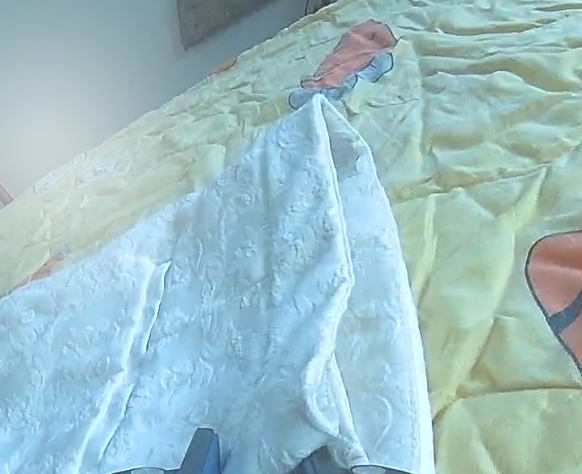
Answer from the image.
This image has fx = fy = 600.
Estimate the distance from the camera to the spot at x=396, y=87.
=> 0.412 m
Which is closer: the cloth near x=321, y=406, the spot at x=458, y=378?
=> the cloth near x=321, y=406
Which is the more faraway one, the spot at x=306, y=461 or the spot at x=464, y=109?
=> the spot at x=464, y=109
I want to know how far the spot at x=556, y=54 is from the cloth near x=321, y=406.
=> 0.292 m
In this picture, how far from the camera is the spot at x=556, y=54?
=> 0.324 m
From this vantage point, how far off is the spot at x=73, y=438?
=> 0.211 m
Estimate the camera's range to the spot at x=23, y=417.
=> 0.260 m
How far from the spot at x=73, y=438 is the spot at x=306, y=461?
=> 0.135 m
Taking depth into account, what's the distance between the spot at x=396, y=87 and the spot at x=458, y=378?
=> 0.272 m
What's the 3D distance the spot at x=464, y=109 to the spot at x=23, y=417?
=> 0.285 m
